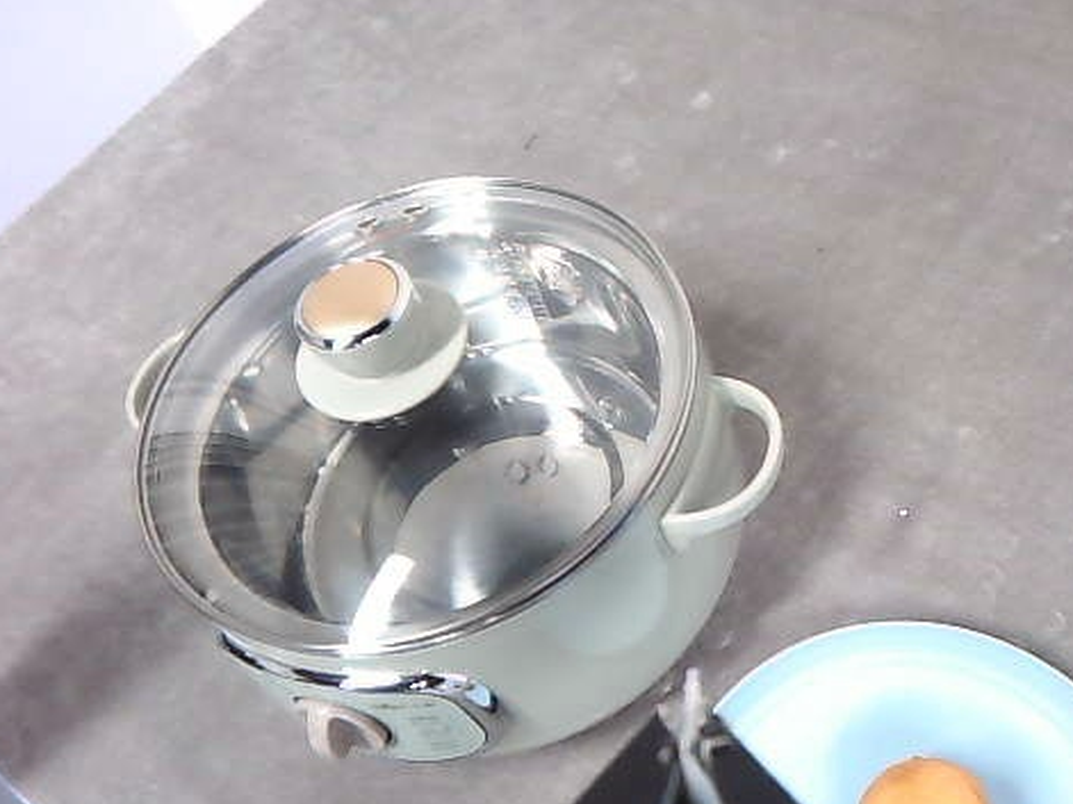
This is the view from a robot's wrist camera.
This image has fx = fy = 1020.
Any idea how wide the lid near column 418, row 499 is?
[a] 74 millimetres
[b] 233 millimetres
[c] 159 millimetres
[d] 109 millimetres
b
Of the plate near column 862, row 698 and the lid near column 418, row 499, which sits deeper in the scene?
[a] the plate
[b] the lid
b
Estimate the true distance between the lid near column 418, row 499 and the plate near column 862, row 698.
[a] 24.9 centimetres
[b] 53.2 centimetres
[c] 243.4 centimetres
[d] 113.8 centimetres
a
